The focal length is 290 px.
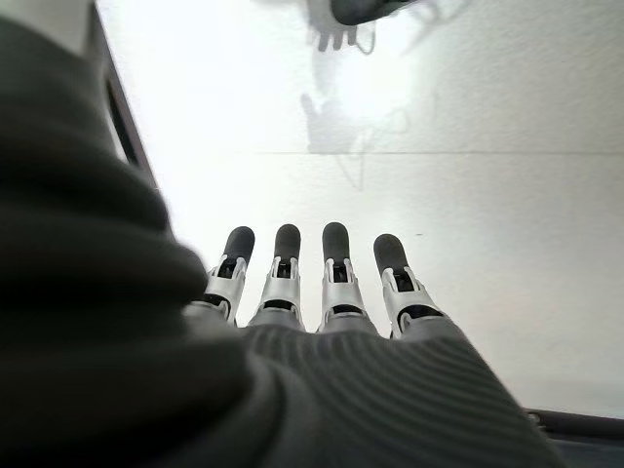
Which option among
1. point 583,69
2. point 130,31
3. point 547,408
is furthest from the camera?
point 547,408

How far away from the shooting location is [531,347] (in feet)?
2.212

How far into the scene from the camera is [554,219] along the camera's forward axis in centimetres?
50.9

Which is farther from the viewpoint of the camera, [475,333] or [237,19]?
[475,333]

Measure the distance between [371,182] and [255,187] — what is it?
0.257 meters

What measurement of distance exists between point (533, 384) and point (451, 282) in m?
0.396

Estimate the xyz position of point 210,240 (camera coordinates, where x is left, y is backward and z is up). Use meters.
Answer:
(0.213, -0.799, -0.009)

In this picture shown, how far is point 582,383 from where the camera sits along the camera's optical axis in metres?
0.688

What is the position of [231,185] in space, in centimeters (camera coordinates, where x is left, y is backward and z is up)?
(13.1, -68.3, 12.1)

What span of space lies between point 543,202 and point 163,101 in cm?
74.4

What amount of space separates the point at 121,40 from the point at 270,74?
0.988 ft

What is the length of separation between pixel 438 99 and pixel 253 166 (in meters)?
0.367

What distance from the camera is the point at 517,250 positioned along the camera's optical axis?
1.834 feet

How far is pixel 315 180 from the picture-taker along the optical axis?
618 mm

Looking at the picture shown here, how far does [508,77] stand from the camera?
0.422m

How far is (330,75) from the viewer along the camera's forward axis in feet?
1.625

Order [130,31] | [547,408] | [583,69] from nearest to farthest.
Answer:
[583,69] < [130,31] < [547,408]

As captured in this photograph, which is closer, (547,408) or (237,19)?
(237,19)

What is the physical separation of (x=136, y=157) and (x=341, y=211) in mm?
462

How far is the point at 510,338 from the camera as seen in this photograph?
2.225 feet

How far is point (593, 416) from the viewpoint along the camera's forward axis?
729 mm

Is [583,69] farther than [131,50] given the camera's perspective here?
No

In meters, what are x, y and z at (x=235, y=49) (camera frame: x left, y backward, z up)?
(0.092, -0.514, 0.333)
